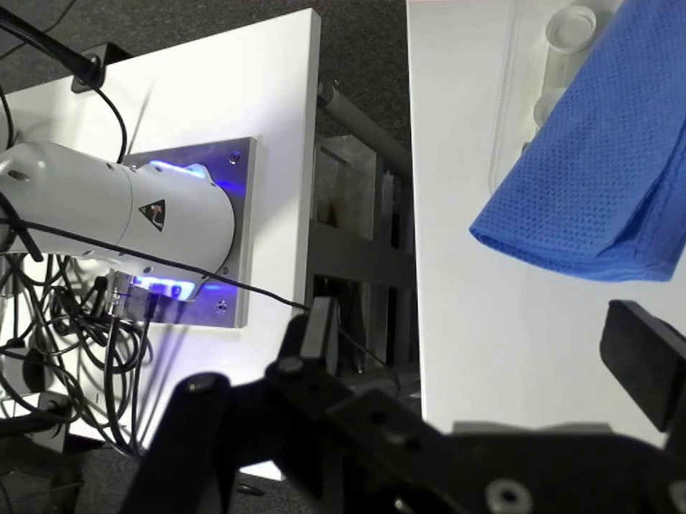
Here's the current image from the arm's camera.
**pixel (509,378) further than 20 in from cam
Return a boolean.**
false

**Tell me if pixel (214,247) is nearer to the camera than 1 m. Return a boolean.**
true

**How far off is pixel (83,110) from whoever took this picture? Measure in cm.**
85.3 cm

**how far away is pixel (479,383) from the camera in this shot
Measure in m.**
0.347 m

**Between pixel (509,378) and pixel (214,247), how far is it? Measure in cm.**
39.7 cm

